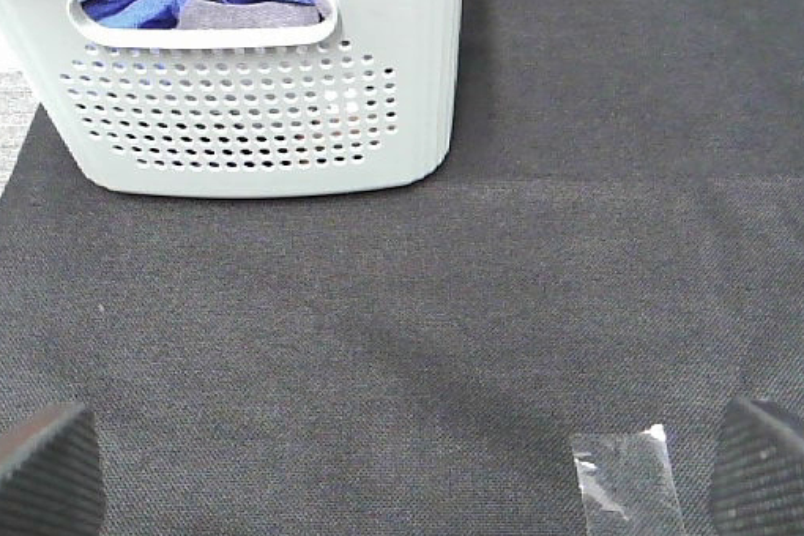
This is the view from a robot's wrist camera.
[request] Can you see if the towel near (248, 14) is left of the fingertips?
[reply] Yes
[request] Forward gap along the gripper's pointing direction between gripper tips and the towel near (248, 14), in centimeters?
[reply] 29.6 cm
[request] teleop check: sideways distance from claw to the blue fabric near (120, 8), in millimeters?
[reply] Left: 131 mm
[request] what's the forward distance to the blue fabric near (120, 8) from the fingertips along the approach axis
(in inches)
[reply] 11.3 in
